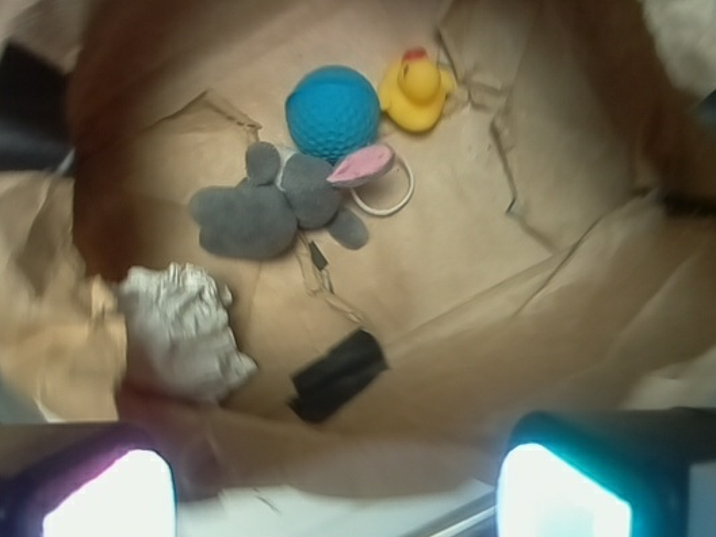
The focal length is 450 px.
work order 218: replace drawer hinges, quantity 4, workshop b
Q1. What's the camera depth reading for the blue ball at 330,111?
A1. approx. 7.4 in

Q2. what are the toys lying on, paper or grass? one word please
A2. paper

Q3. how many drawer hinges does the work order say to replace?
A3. it says to replace 4 drawer hinges.

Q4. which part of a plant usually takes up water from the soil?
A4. the roots

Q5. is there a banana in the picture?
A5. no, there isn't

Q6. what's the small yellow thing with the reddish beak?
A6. a rubber duck

